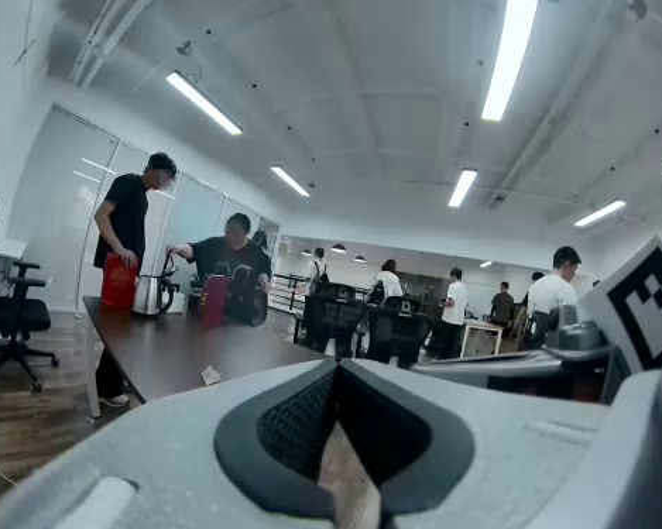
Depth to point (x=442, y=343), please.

about 383.1 centimetres

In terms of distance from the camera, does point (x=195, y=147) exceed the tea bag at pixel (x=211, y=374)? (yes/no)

yes

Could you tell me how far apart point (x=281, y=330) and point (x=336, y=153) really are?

about 380.6 centimetres

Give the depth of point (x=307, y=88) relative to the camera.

about 263.9 centimetres

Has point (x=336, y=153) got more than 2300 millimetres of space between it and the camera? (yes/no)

yes

